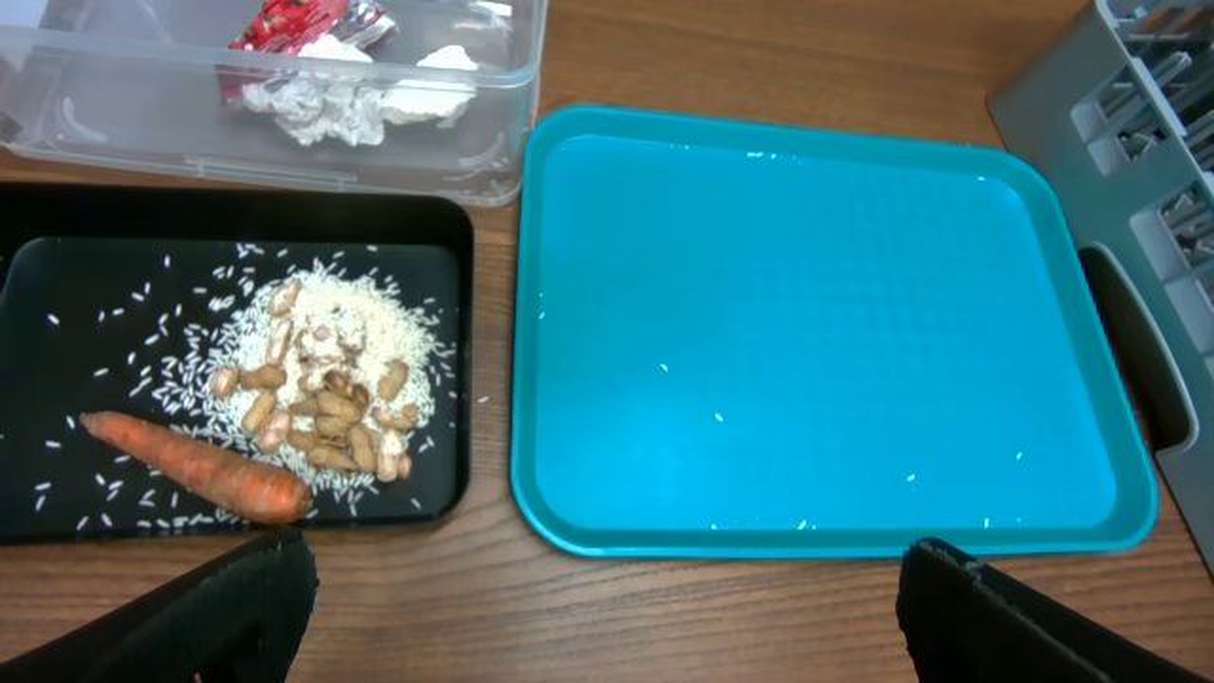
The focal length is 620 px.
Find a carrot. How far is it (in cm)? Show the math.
Position in the image: (251, 486)
Endpoints: (89, 432), (308, 509)
Apparent span = sqrt((308 - 89)^2 + (509 - 432)^2) = 232 px
True span: about 12.0 cm
Distance = focal length * true span / apparent span = 620 * 12.0 / 232 = 32.1 cm
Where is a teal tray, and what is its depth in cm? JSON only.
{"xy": [820, 382], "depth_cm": 39.9}
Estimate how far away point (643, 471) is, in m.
0.358
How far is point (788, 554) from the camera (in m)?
0.340
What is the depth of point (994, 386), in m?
0.421
